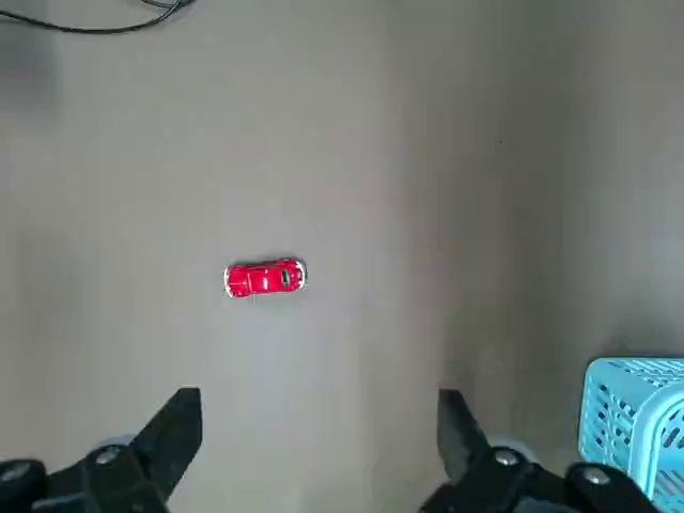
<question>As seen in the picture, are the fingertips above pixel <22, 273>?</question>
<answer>No.</answer>
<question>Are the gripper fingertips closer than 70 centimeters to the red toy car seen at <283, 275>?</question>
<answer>Yes.</answer>
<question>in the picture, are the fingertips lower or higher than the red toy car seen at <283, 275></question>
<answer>Lower.</answer>
